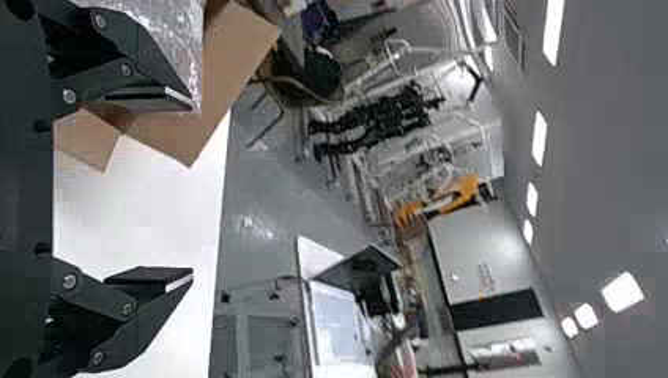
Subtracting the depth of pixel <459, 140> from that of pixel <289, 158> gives -2.84 meters.
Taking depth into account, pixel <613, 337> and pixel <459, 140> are 3.43 meters apart.
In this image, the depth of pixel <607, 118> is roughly 3.09 meters.
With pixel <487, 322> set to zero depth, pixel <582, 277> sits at -1.76 meters.
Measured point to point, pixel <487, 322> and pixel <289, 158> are 5.72 meters apart.
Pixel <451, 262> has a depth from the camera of 7.23 meters.
